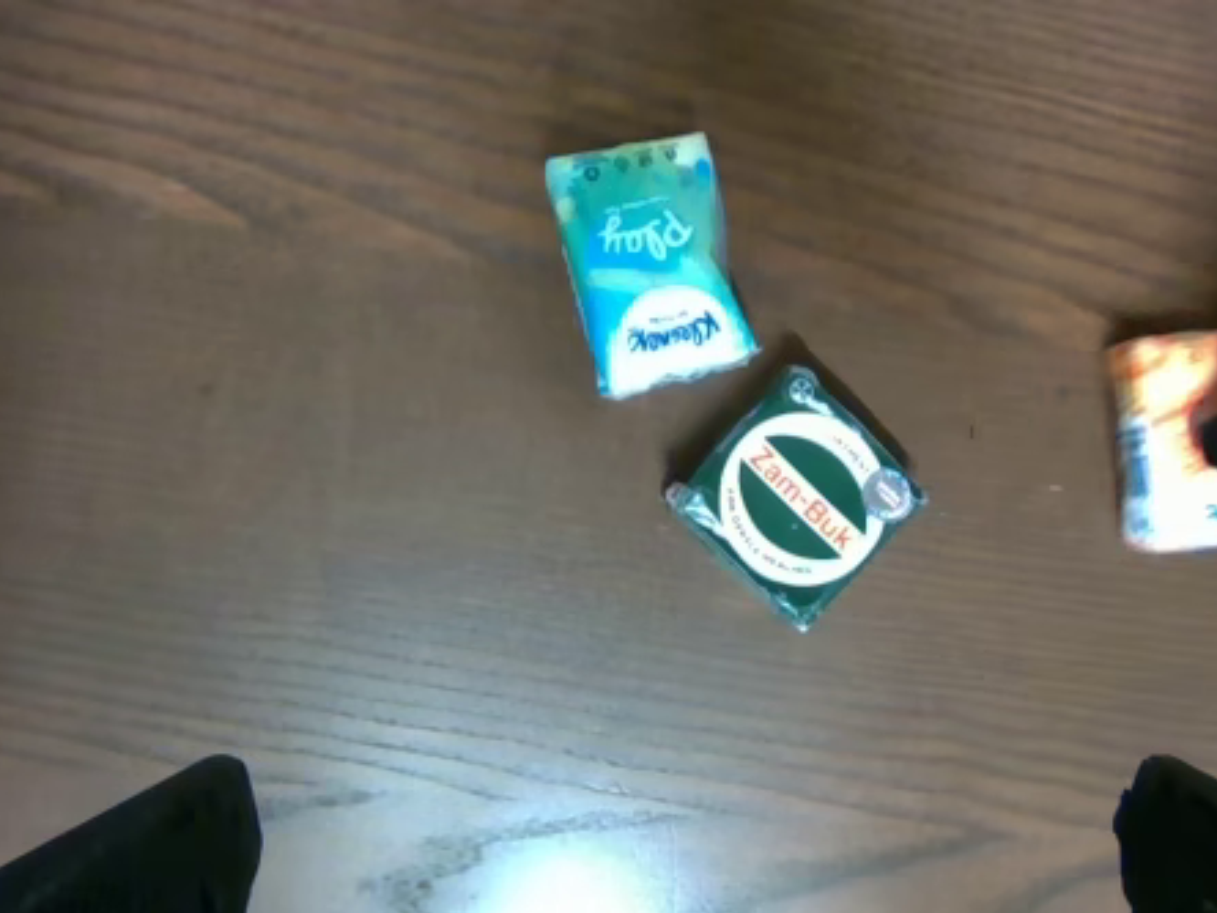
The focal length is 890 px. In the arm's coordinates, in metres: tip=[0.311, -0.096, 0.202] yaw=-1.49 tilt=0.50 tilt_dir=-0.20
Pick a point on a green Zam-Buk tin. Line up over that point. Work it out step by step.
Green Zam-Buk tin: pixel (796, 497)
Going straight down, the gripper lands at: (590, 606)
Error right in the image ≈ 0.065 m
Error up in the image ≈ 0.038 m
Image right, in the arm's axes = (cos(yaw), sin(yaw)) = (cos(-1.49), sin(-1.49)) = (0.081, -0.997)
Image up, in the arm's axes = (-sin(yaw), cos(yaw)) = (0.997, 0.081)
Move = error right × image right + error up × image up = 0.065 × (0.081, -0.997) + 0.038 × (0.997, 0.081) = (0.043, -0.062) m
Target = tip + move = (0.311, -0.096) + (0.043, -0.062) = (0.354, -0.158) m
Length of the move = √(0.043² + (-0.062)²) = 0.075 m
Already lined up (within 0.02 m)? 0.075 ≥ 0.02, so no
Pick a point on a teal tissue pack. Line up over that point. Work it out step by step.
Teal tissue pack: pixel (637, 190)
Going straight down, the gripper lands at: (590, 606)
Error right in the image ≈ 0.011 m
Error up in the image ≈ 0.132 m
Image right, in the arm's axes = (cos(yaw), sin(yaw)) = (cos(-1.49), sin(-1.49)) = (0.081, -0.997)
Image up, in the arm's axes = (-sin(yaw), cos(yaw)) = (0.997, 0.081)
Move = error right × image right + error up × image up = 0.011 × (0.081, -0.997) + 0.132 × (0.997, 0.081) = (0.132, 0.000) m
Target = tip + move = (0.311, -0.096) + (0.132, 0.000) = (0.443, -0.096) m
Length of the move = √(0.132² + 0.000²) = 0.132 m
Already lined up (within 0.02 m)? 0.132 ≥ 0.02, so no
